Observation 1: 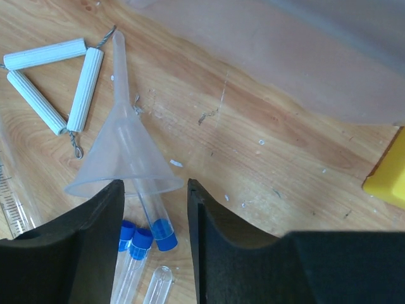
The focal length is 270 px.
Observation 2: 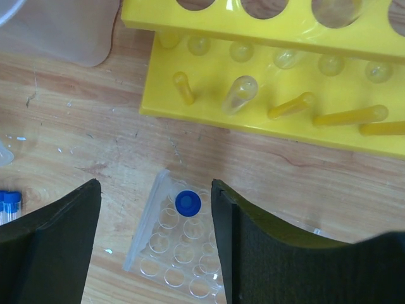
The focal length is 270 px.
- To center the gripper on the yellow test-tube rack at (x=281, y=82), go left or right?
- Right.
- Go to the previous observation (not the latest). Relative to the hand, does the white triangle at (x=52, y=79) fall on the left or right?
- Left.
